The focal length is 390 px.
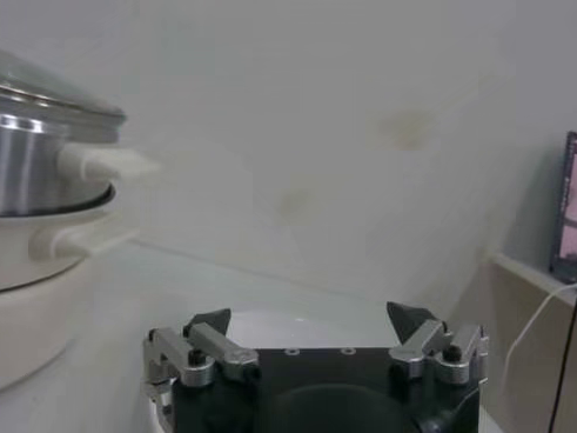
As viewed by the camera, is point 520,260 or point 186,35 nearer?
point 186,35

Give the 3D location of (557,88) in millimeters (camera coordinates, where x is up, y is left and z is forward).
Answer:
(235, -497, 705)

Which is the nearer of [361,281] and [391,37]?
[391,37]

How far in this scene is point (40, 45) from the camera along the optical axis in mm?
607

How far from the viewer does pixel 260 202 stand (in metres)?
0.68

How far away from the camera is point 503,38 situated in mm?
677

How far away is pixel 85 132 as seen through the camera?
0.28m

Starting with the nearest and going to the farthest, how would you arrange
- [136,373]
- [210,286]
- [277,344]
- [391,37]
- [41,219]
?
[41,219] → [136,373] → [277,344] → [210,286] → [391,37]

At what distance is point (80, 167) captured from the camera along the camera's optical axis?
265 mm

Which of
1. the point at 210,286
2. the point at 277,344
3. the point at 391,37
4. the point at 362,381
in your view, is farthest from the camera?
the point at 391,37

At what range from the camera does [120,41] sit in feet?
2.03

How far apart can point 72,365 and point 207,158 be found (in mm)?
394

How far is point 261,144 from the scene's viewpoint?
26.20 inches

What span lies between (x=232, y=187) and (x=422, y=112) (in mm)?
361

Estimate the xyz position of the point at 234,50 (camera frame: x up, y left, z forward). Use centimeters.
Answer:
(27.1, 8.8, 63.6)

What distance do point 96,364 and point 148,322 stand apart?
0.09 meters

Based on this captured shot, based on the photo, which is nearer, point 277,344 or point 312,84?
point 277,344

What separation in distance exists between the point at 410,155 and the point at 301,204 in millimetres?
216

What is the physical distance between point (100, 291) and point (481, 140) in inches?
26.47

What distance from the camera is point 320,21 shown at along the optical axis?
63.9 centimetres

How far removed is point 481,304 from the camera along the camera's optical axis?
770 millimetres

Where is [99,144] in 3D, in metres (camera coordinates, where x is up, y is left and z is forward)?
(0.055, 0.145, 0.298)

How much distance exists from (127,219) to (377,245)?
0.45m
